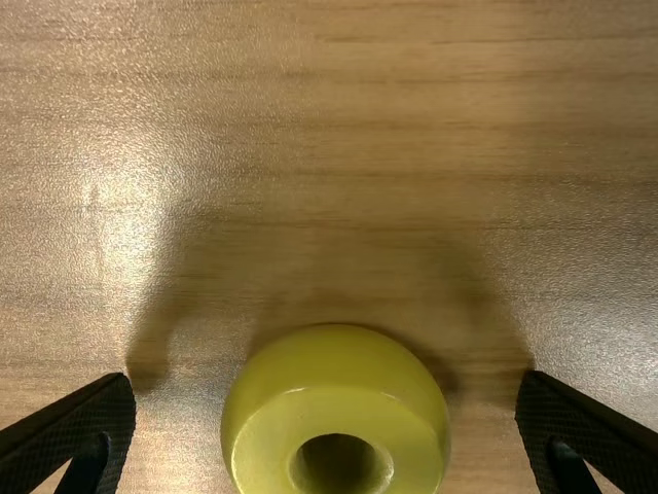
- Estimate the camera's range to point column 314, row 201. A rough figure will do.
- Approx. 3 inches
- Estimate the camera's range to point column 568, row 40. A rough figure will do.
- Approx. 3 inches
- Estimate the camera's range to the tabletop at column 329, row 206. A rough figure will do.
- Approx. 3 inches
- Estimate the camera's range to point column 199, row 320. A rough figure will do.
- Approx. 4 inches
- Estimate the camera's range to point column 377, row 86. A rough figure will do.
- Approx. 3 inches
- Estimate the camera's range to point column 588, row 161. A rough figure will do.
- Approx. 3 inches
